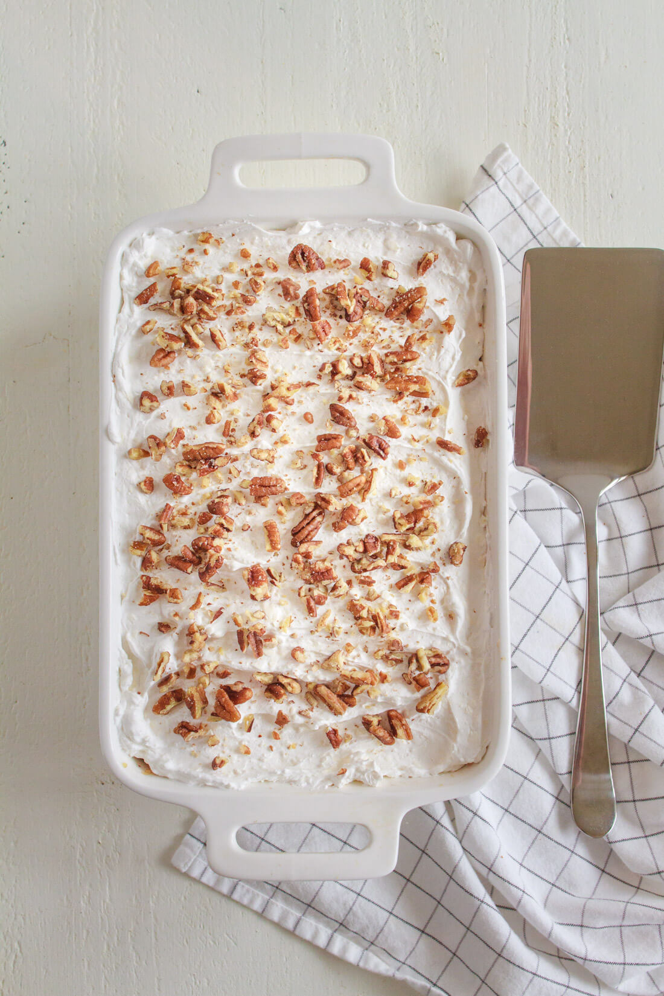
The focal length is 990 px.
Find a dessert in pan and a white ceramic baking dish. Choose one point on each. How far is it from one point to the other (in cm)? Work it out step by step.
Dessert in pan: pixel (300, 504), depth ≈ 55.3 cm
White ceramic baking dish: pixel (498, 667), depth ≈ 55.1 cm
Difference across the image ≈ 14.2 cm
Depth difference = 55.3 - 55.1 = 0.2 cm
Total distance = √(difference across the image² + depth difference²) = √(14.2² + 0.2²) = 14.2 cm
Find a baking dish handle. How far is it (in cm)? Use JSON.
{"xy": [303, 198], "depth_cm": 55.8}
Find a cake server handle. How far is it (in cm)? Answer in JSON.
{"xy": [593, 707], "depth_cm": 59.7}
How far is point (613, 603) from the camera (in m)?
0.63
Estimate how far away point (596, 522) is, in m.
0.61
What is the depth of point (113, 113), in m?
0.64
